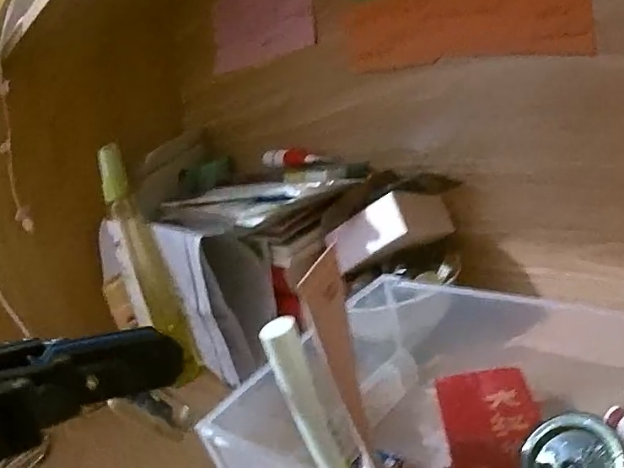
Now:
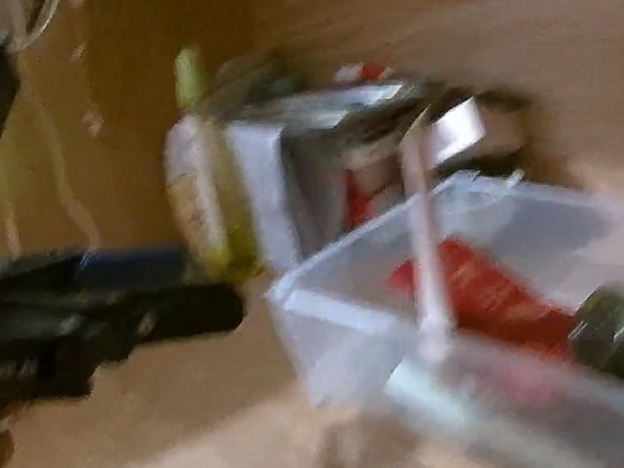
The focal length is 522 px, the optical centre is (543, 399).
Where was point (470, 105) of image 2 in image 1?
[394, 196]
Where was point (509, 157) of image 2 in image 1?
[441, 242]
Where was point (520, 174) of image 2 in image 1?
[451, 264]
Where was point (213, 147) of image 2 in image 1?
[140, 249]
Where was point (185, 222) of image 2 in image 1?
[120, 321]
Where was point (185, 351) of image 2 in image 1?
[130, 464]
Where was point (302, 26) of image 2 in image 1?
[228, 105]
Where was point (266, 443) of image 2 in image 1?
out of view
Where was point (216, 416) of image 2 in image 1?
out of view
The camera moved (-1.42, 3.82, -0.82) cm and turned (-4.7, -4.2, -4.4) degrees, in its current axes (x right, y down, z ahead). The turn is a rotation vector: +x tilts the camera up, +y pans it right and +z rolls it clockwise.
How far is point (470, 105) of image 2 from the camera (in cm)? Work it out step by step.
Same point in image 1: (394, 196)
Lens distortion: too large to triangulate
Depth ≈ 33.6 cm
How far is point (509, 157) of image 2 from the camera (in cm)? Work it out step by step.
Same point in image 1: (441, 242)
Lens distortion: too large to triangulate
Depth ≈ 39.9 cm
